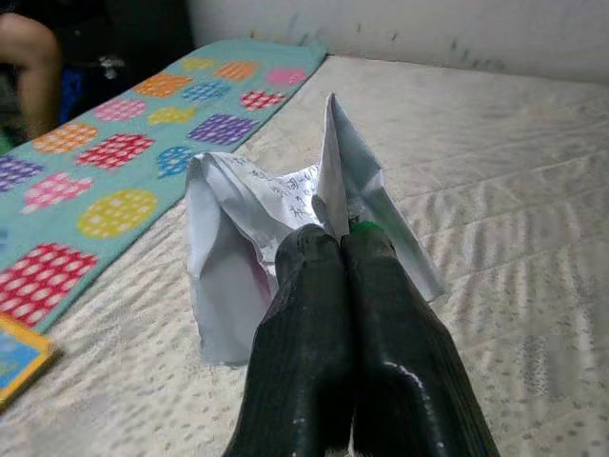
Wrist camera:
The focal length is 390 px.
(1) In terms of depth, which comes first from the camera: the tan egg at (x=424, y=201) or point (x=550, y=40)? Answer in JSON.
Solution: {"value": null}
